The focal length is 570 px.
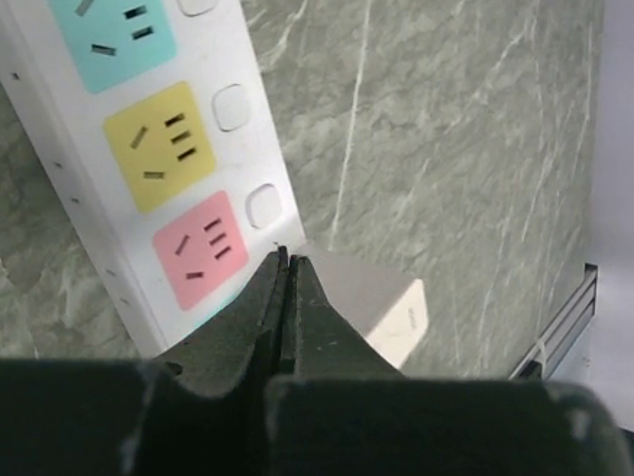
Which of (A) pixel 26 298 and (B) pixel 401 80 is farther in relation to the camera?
(B) pixel 401 80

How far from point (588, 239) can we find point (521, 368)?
0.646 ft

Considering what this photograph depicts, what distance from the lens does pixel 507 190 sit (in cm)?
46.9

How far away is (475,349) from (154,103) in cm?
38.8

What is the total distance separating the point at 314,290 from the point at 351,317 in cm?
8.8

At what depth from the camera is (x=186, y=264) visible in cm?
20.1

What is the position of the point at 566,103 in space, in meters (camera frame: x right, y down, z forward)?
(0.238, -0.128, 0.531)

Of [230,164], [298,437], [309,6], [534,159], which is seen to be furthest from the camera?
[534,159]

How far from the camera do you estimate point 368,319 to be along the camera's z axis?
200 millimetres

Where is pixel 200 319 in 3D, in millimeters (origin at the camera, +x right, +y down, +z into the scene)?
(-43, 30, 212)

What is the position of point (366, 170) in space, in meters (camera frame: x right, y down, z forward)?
(0.028, -0.039, 0.318)

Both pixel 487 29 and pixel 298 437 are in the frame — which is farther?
pixel 487 29

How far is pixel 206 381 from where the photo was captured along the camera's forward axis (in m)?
0.071

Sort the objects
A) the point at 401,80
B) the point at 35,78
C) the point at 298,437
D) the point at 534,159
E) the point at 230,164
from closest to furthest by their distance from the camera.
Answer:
the point at 298,437, the point at 35,78, the point at 230,164, the point at 401,80, the point at 534,159

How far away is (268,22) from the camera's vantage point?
24.2cm

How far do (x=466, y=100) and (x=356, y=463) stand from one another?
0.385 metres

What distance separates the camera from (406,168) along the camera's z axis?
0.347m

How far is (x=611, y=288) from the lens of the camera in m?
0.717

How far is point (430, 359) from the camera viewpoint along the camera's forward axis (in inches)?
16.87

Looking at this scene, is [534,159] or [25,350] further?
[534,159]

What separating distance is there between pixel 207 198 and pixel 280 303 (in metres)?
0.102

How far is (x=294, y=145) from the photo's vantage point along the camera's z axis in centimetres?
27.1

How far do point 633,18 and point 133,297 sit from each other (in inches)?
23.10
